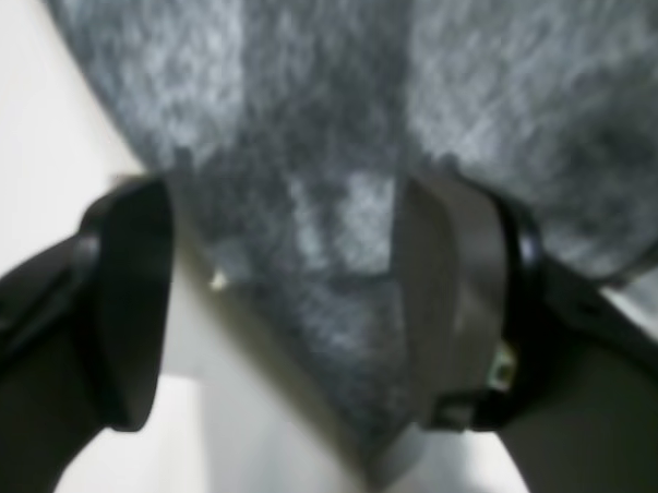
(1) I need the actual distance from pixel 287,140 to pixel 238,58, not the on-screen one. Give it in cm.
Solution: about 2.4 cm
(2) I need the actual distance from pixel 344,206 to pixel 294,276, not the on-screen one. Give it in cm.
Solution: about 2.2 cm
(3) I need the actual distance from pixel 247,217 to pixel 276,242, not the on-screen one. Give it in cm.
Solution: about 1.0 cm
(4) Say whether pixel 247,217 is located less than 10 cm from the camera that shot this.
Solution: no
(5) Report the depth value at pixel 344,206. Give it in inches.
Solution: about 6.1 in
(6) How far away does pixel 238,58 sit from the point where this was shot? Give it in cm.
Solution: about 15.1 cm
